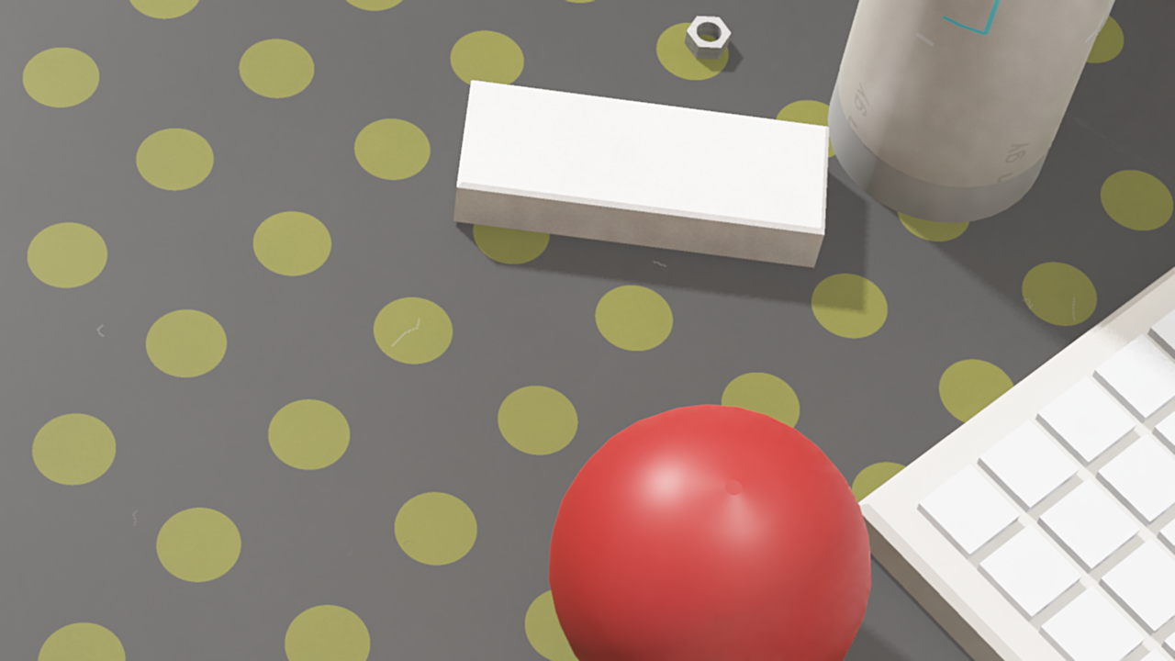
Give me the depth of the block located at <643, 174>. Use inches. Round it. Answer in JSON. Answer: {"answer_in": 25}
depth of the spot at pixel <1139, 431>
Use inches. Round it. Answer in JSON. Answer: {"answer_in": 24}
How far back from the lens is the ball located at <710, 544>? Use inches. Round it. Answer in JSON. Answer: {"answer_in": 21}
Estimate how far from the lens the nut located at <710, 29> is. Use inches. Round it. Answer in JSON. Answer: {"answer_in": 26}
Find the distance between the spot at pixel <180, 436> and the camera. Use inches. Round it. Answer in JSON. Answer: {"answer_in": 24}
